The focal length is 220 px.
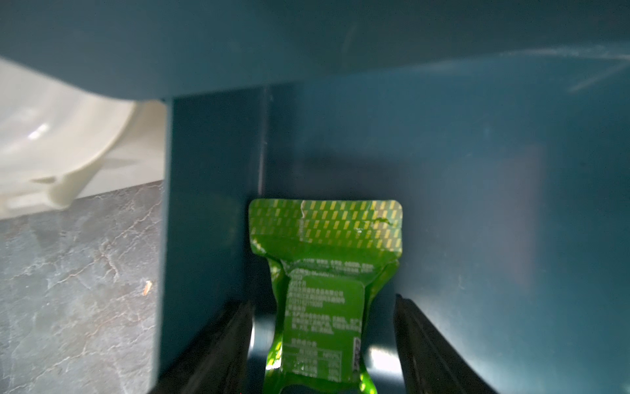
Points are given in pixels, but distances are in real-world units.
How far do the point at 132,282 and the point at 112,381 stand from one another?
0.054 metres

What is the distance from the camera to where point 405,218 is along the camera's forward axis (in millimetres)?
107

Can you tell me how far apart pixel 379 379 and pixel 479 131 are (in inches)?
4.76

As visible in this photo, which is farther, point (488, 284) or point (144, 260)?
point (144, 260)

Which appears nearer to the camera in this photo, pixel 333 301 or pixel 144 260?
pixel 333 301

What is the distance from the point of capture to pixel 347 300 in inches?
3.60

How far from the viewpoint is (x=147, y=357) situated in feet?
0.413

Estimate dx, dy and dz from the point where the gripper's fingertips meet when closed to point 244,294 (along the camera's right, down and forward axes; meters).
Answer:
(-0.033, -0.007, 0.003)

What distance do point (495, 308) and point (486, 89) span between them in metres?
0.096

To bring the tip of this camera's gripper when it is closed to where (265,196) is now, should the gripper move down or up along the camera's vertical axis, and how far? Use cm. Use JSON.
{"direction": "up", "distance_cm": 4.8}

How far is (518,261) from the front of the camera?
0.330ft

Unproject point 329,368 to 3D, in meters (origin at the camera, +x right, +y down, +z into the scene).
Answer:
(0.005, 0.069, 0.091)

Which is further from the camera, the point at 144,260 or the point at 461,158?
the point at 144,260

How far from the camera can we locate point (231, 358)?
0.080 m

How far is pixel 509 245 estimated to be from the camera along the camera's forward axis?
10.1 centimetres

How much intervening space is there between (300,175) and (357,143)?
0.032 m

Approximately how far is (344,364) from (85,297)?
0.513 feet

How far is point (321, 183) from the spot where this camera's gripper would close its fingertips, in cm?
5.7

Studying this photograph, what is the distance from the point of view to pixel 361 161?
0.110 m

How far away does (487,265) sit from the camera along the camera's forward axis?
0.335 feet

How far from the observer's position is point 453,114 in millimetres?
105

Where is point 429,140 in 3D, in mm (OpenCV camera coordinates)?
(54, -23, 107)

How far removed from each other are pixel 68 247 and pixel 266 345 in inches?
5.34

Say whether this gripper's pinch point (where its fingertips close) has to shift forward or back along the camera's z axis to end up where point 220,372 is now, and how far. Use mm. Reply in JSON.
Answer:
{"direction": "back", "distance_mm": 21}

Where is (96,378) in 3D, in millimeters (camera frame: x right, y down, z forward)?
(-130, 103, 129)
